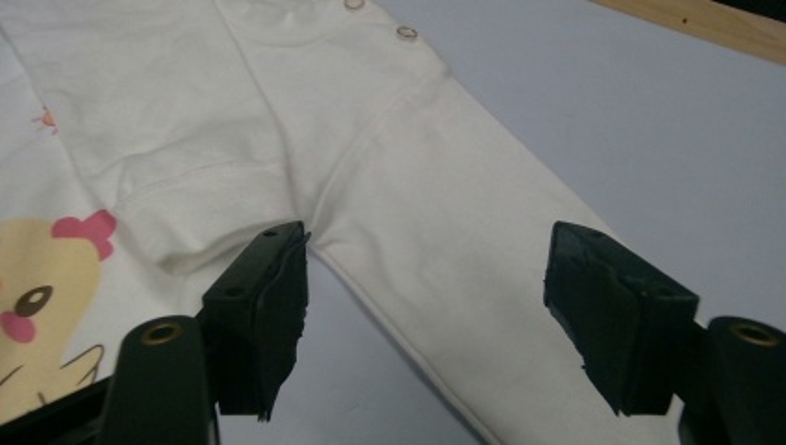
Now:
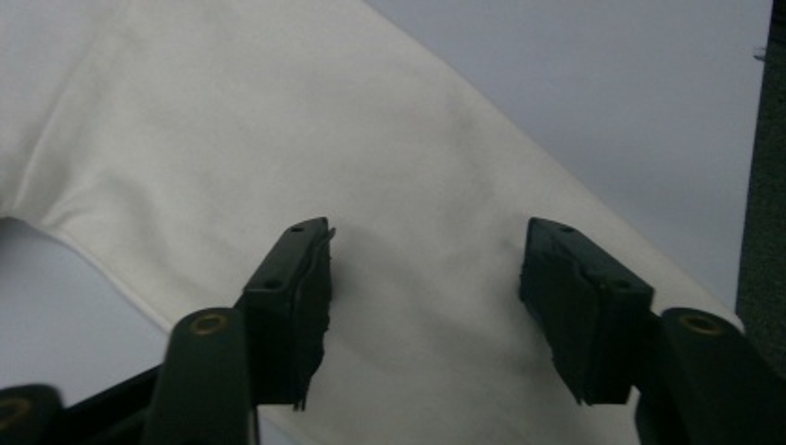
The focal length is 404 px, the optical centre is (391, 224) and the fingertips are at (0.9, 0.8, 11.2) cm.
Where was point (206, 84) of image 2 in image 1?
[421, 179]
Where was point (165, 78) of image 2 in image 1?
[396, 170]
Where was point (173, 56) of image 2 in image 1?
[402, 158]
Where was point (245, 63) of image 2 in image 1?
[448, 172]
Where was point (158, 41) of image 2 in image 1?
[393, 147]
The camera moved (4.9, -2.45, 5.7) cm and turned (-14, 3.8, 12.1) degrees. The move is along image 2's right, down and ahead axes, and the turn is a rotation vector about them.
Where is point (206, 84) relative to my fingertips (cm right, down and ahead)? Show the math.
Same point in image 1: (421, 179)
Lens distortion: small
With the camera's turn undone = (421, 179) rotated by (14, -3.8, -12.1) degrees = (374, 72)
Disparity in x = 374 − 206 = 168 px
Pixels from centre = 374 − 391 = -17 px
Depth = (focal length × move right − pixels from centre × move ahead) ÷ disparity = (404 × 4.9 − (-17) × 5.7) ÷ 168 = (1979.6 − (-96.9)) ÷ 168 = 2076.5 ÷ 168 = 12.4 cm
Right of the camera = (x − centre x) × depth ÷ focal length = (206 − 391) × 12.4 ÷ 404 = -5.7 cm
Down from the camera = (y − centre y) × depth ÷ focal length = (84 − 224) × 12.4 ÷ 404 = -4.3 cm
From the fingertips = (right, down, depth) − fingertips = (-5.7, -4.3, 12.4) − (0.9, 0.8, 11.2) = (-6.6, -5.1, 1.2) cm
Between the fingers? no
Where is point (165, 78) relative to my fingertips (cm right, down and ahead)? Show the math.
Same point in image 1: (396, 170)
Lens distortion: small
With the camera's turn undone = (396, 170) rotated by (14, -3.8, -12.1) degrees = (346, 68)
Disparity in x = 346 − 165 = 181 px
Pixels from centre = 346 − 391 = -45 px
Depth = (focal length × move right − pixels from centre × move ahead) ÷ disparity = (404 × 4.9 − (-45) × 5.7) ÷ 181 = (1979.6 − (-256.5)) ÷ 181 = 2236.1 ÷ 181 = 12.4 cm
Right of the camera = (x − centre x) × depth ÷ focal length = (165 − 391) × 12.4 ÷ 404 = -6.9 cm
Down from the camera = (y − centre y) × depth ÷ focal length = (78 − 224) × 12.4 ÷ 404 = -4.5 cm
From the fingertips = (right, down, depth) − fingertips = (-6.9, -4.5, 12.4) − (0.9, 0.8, 11.2) = (-7.8, -5.3, 1.2) cm
Between the fingers? no
